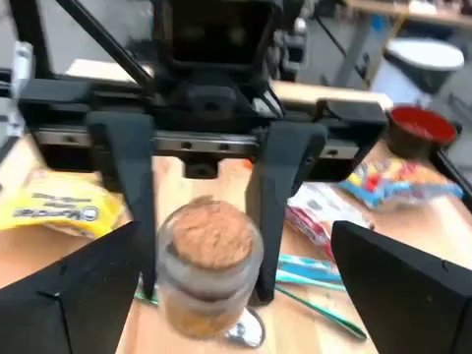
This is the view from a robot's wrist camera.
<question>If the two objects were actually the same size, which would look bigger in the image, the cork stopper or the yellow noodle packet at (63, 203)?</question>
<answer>the cork stopper</answer>
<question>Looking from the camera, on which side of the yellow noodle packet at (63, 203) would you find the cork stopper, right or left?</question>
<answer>right</answer>
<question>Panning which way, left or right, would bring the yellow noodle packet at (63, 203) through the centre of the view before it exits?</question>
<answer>left</answer>
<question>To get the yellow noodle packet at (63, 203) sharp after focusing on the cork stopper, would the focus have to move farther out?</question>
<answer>yes</answer>
